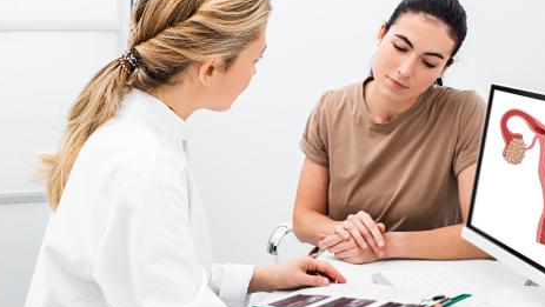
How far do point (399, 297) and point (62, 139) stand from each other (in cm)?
68

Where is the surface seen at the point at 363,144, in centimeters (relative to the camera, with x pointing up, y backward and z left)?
(2, -190, -23)

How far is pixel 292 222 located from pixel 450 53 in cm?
59

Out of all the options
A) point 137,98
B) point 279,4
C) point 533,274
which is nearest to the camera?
point 137,98

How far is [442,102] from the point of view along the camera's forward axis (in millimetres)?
1882

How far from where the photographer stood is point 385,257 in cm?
170

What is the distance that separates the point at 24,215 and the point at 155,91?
174cm

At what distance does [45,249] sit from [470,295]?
740 mm

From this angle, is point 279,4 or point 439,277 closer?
point 439,277

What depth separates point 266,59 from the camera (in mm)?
2715

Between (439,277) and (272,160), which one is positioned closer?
(439,277)

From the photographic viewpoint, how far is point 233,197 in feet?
9.32

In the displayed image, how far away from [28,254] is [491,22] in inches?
72.4

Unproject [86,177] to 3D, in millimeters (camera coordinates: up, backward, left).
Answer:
(-34, -1048, 268)

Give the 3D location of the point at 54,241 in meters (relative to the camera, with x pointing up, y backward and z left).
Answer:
(-0.13, -1.06, 0.32)

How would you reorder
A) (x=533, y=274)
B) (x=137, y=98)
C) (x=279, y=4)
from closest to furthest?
(x=137, y=98), (x=533, y=274), (x=279, y=4)

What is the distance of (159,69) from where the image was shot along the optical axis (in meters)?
1.16

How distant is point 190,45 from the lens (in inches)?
44.5

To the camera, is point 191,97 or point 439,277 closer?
point 191,97

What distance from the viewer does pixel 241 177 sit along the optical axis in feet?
9.26

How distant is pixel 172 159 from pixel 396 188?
0.93 meters

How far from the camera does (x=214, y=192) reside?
2.83 metres

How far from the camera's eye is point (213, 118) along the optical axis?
2.76 m
